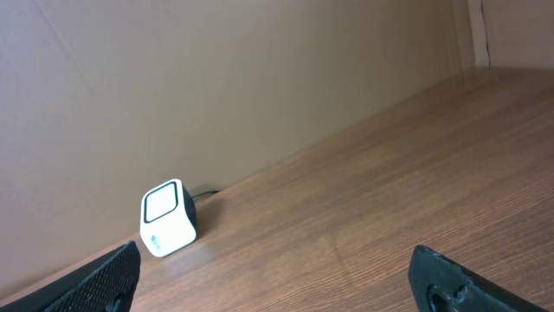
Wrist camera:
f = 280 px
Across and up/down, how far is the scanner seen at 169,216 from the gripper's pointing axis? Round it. left 7 in, then down 9 in
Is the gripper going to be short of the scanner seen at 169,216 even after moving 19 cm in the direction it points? yes
